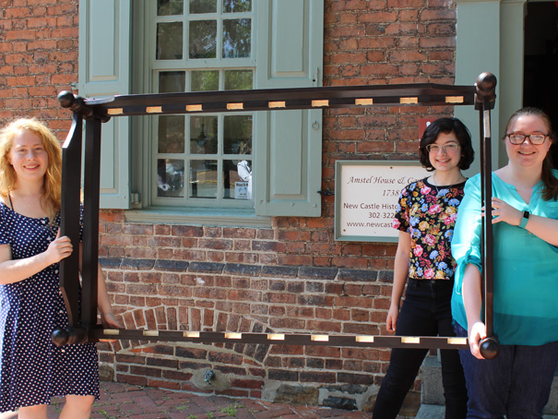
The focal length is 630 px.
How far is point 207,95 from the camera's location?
2003 mm

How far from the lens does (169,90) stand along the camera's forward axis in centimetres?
488

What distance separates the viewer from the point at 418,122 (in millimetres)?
4103

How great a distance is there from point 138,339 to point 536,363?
1467 mm

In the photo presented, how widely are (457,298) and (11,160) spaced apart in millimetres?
1973

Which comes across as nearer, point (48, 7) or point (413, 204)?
point (413, 204)

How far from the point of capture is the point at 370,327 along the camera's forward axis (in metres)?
4.20

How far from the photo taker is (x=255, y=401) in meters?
4.45

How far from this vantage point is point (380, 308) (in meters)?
4.18

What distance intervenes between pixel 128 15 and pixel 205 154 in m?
1.15

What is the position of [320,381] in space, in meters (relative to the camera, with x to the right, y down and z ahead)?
(0.29, 1.20, 4.34)

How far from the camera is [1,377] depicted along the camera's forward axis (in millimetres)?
2697

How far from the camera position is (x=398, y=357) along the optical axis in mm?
3013

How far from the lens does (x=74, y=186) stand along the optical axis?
7.15 feet

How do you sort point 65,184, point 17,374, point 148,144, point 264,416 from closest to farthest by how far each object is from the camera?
point 65,184 → point 17,374 → point 264,416 → point 148,144

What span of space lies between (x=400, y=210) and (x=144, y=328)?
2.45 metres

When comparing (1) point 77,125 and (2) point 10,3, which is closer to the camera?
(1) point 77,125

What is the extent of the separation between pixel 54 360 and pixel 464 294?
5.71ft

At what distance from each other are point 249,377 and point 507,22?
295 cm

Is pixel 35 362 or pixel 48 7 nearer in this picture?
pixel 35 362

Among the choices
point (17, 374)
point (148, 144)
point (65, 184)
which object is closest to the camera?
point (65, 184)

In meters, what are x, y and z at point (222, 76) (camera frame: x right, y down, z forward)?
(-0.42, -1.00, 4.75)

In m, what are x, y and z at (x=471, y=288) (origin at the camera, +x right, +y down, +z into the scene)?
(0.70, 0.29, 2.25)
